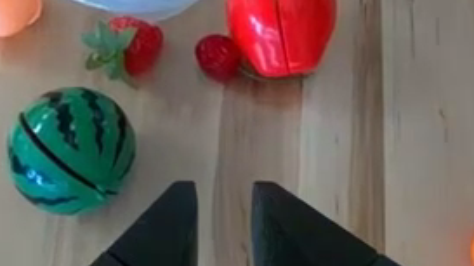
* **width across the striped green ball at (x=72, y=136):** 6 centimetres
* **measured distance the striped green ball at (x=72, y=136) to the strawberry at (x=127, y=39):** 8 centimetres
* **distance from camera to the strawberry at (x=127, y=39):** 30 centimetres
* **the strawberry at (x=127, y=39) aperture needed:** 4 centimetres
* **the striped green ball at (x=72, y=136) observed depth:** 25 centimetres
